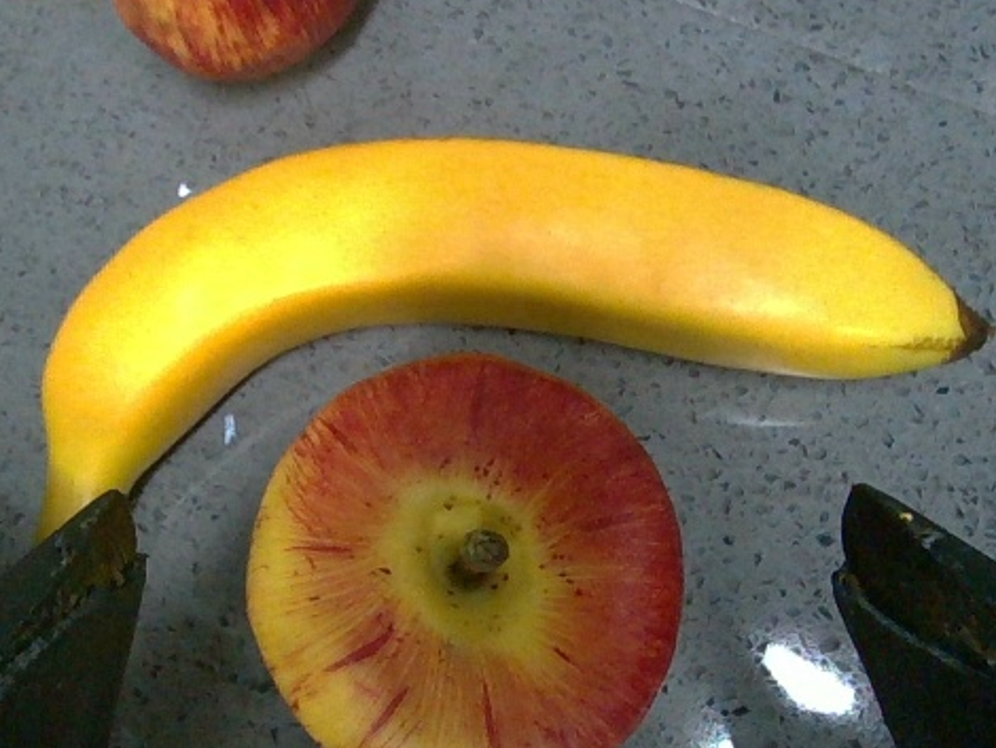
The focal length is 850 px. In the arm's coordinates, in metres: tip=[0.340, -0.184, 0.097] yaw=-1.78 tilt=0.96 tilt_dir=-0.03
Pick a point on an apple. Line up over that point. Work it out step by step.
Apple: pixel (467, 634)
Going straight down, the gripper lands at: (490, 530)
Offset right in the picture ~ -0.003 m
Offset up in the picture ~ -0.014 m
Picture right, in the arm's axes = (cos(yaw), sin(yaw)) = (cos(-1.78), sin(-1.78)) = (-0.208, -0.978)
Picture up, in the arm's axes = (-sin(yaw), cos(yaw)) = (0.978, -0.208)
Move = offset right * picture right + offset up * picture up = -0.003 * (-0.208, -0.978) + (-0.014) * (0.978, -0.208) = (-0.013, 0.006) m
New position = tip + move = (0.340, -0.184) + (-0.013, 0.006) = (0.327, -0.178) m
Distance to move = sqrt((-0.013)**2 + 0.006**2) = 0.014 m
Already lined up (within 0.02 m)? 0.014 < 0.02, so yes
